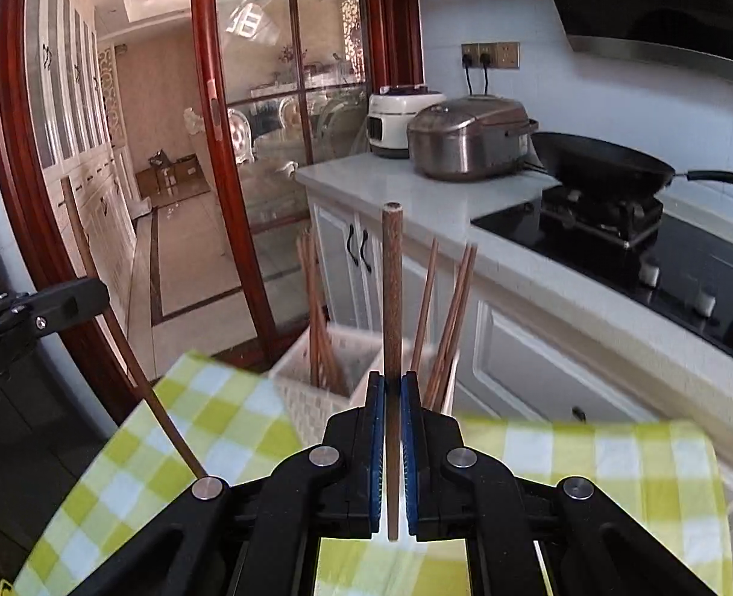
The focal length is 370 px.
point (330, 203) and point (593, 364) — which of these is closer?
point (593, 364)

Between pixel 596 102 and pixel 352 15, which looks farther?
pixel 352 15

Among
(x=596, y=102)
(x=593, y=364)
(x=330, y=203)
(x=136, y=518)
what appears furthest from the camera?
(x=330, y=203)

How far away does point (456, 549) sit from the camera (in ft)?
0.951

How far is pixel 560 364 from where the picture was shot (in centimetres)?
53.6

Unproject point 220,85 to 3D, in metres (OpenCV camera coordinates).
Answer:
(-0.510, -0.720, 1.055)

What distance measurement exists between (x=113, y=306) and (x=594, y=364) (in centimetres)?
220.7

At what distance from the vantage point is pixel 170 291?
2325mm

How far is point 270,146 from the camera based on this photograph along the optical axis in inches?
50.91

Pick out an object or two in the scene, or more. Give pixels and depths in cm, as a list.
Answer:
- white holder [316, 377]: 36.0 cm
- checked tablecloth [569, 456]: 35.0 cm

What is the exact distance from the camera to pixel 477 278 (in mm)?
638

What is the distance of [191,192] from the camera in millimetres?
4569

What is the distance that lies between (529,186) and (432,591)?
888 mm

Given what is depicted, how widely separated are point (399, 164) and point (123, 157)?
4.538 m

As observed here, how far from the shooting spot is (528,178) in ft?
2.966

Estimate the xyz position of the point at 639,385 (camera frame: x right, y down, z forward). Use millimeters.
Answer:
(372, 122, 399)

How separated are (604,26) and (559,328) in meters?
0.711

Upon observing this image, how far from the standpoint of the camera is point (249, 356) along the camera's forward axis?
1.680m
